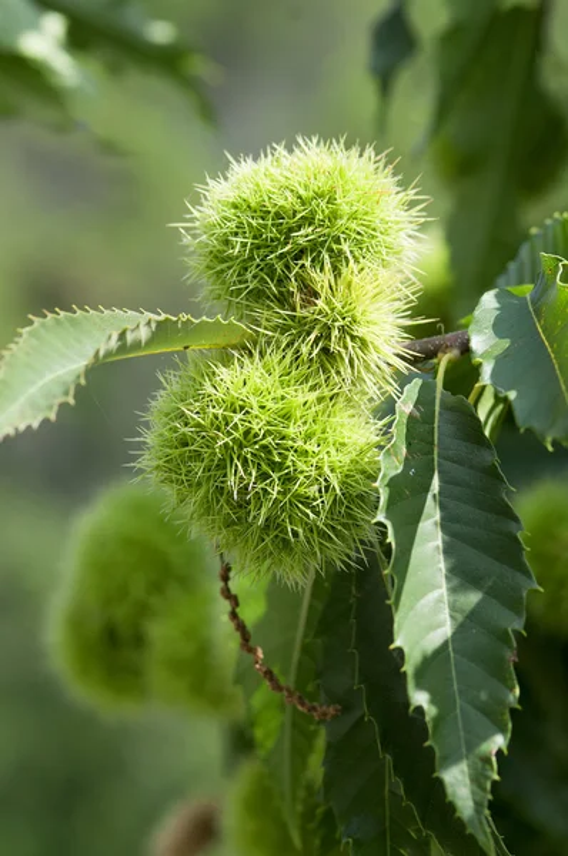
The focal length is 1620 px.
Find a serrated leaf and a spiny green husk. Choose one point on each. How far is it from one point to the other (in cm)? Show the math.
Serrated leaf: at (454, 587), depth ≈ 36.5 cm
Spiny green husk: at (266, 461), depth ≈ 38.4 cm
Difference in the image plane ≈ 5.1 cm
Depth difference = 38.4 - 36.5 = 1.9 cm
Straight-line distance = √(difference in the image plane² + depth difference²) = √(5.1² + 1.9²) = 5.4 cm
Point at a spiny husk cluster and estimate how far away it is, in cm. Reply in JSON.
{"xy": [304, 358], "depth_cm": 39.4}
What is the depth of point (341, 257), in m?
0.403
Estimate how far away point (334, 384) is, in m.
0.401
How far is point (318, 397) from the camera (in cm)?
39.6
